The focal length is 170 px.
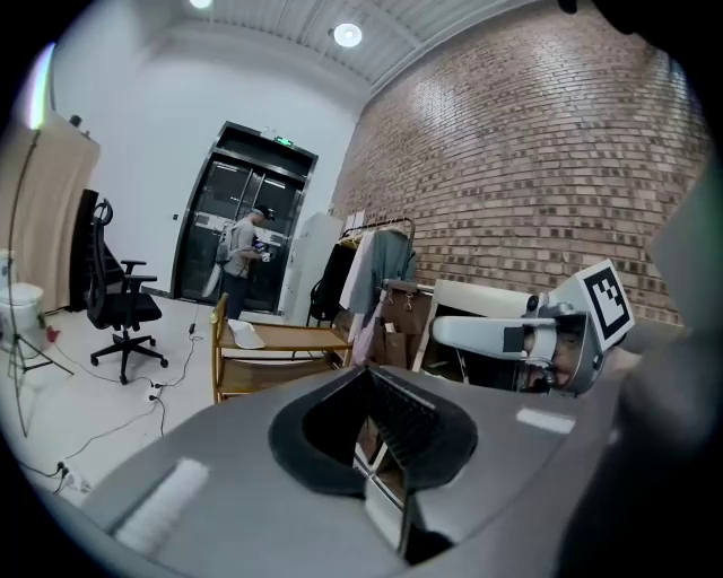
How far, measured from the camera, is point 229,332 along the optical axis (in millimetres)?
650

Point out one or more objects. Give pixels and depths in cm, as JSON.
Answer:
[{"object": "cart", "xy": [282, 346], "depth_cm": 70.5}]

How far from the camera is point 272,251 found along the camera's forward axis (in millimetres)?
3036

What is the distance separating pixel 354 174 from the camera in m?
2.64

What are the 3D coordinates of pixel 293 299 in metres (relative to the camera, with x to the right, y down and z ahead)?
(-1.046, 0.203, 2.482)

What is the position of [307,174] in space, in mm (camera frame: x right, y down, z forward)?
(-1099, -2275, 3015)

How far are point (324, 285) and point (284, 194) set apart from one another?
2538 millimetres

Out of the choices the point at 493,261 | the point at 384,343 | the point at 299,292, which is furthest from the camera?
the point at 299,292

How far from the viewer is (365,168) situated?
2.32 meters

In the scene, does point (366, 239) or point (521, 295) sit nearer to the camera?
point (521, 295)

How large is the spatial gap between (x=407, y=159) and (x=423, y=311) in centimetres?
177.4

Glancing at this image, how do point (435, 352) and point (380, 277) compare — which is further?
point (380, 277)

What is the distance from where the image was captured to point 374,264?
1.01 metres

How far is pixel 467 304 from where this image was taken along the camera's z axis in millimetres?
448

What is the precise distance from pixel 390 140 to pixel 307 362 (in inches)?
108.94

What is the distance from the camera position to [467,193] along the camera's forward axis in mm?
997

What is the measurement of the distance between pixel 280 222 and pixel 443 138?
298.2 centimetres

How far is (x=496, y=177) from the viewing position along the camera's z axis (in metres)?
0.82
